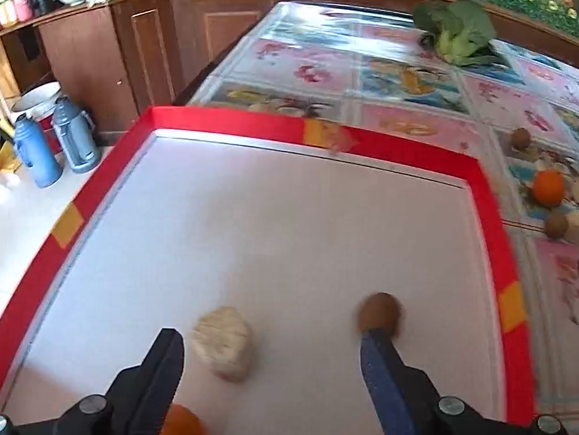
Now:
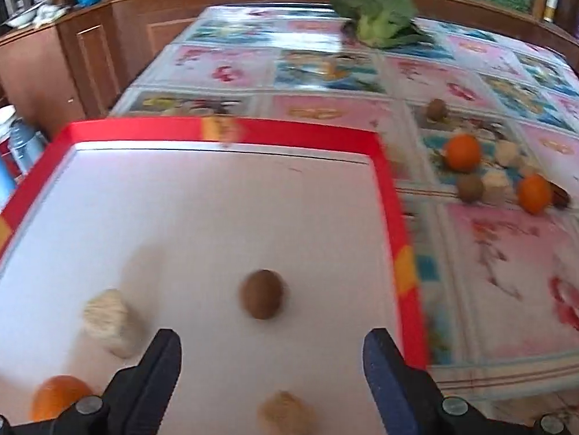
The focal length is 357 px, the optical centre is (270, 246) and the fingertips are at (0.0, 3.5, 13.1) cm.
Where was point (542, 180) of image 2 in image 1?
out of view
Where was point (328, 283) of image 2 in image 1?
[440, 312]
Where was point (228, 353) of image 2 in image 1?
[344, 379]
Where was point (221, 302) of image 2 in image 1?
[336, 324]
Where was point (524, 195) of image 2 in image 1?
out of view
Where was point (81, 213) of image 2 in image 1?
[167, 208]
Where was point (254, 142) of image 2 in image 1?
[358, 152]
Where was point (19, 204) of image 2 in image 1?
[94, 190]
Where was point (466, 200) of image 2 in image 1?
[551, 236]
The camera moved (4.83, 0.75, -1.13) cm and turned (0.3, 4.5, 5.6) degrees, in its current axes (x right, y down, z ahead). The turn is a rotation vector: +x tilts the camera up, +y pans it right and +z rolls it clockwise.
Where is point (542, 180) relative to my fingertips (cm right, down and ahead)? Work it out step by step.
Same point in image 1: out of view, so can't triangulate
Depth by eye ≈ 21.6 cm
Right of the camera ≈ 21.4 cm
Down from the camera ≈ -5.2 cm
Offset = (right, down, depth) − fingertips = (21.4, -5.2, 21.6) − (0.0, 3.5, 13.1) = (21.4, -8.7, 8.5) cm
Would closing now pinch that exact spot? no
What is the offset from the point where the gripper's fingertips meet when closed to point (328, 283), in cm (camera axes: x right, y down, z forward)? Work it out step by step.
Same point in image 1: (440, 312)
Lens distortion: too large to triangulate
Depth by eye ≈ 19.2 cm
Right of the camera = (x − centre x) × depth ÷ focal length = (328 − 270) × 19.2 ÷ 357 = 3.1 cm
Down from the camera = (y − centre y) × depth ÷ focal length = (283 − 246) × 19.2 ÷ 357 = 2.0 cm
Offset = (right, down, depth) − fingertips = (3.1, 2.0, 19.2) − (0.0, 3.5, 13.1) = (3.1, -1.5, 6.1) cm
Would closing now pinch that exact spot? no
